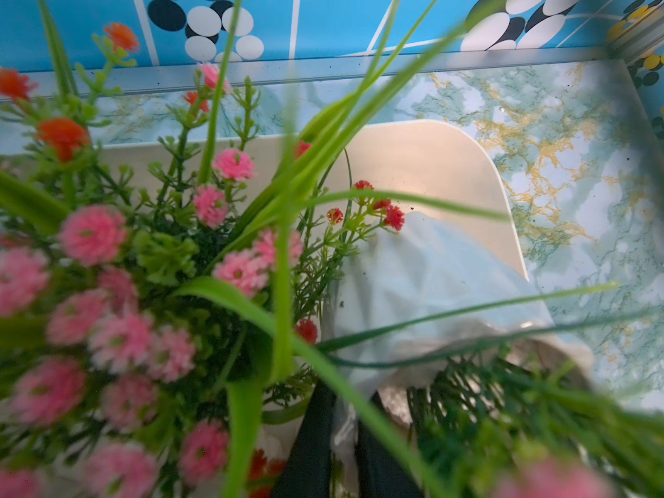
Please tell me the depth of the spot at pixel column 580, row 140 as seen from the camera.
32.8 centimeters.
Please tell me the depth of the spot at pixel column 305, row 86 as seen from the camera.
25.2 centimeters.
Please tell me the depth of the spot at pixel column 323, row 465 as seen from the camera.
6.3 centimeters.
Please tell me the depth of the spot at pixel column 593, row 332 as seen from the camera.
28.6 centimeters.
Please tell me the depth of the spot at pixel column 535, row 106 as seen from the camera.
31.9 centimeters.
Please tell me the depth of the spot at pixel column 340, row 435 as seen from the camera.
7.4 centimeters.
